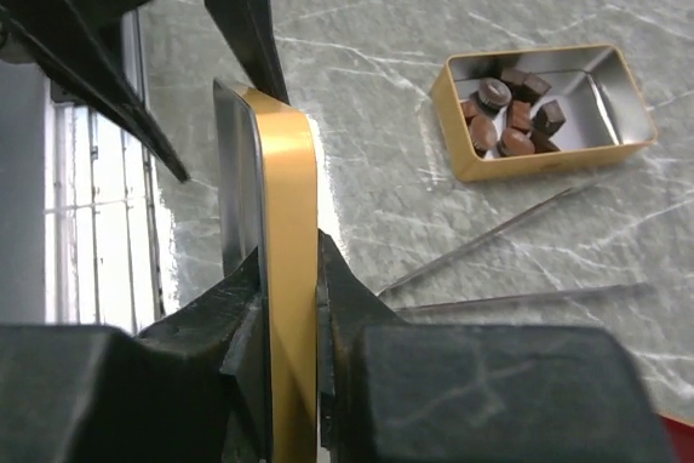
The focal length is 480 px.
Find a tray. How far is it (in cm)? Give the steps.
Position in the image: (609, 125)
Edges: (441, 121), (640, 96)
Apparent size = √((640 - 441)² + (121 - 96)²) = 201 px
Real size ≈ 20.8 cm
Distance = focal length × real size / apparent size = 480 × 20.8 / 201 = 49.7 cm
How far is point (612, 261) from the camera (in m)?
0.452
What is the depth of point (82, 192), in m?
0.432
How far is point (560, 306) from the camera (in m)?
0.432
